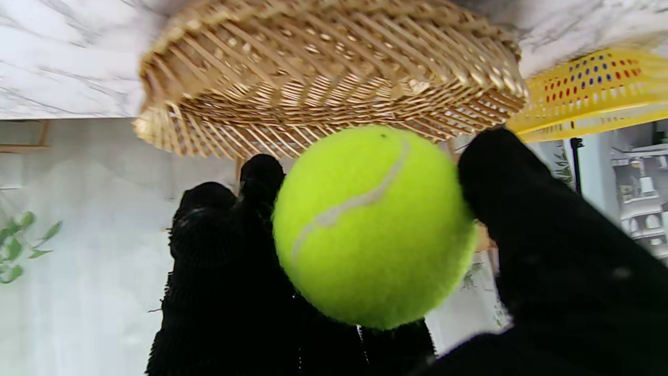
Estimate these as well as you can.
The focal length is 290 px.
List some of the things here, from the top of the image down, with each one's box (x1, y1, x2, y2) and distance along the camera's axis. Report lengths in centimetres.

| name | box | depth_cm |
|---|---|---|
| woven wicker basket | [134, 0, 528, 159] | 13.7 |
| yellow plastic basket | [507, 49, 668, 142] | 27.7 |
| green leafy plant | [554, 150, 574, 189] | 109.0 |

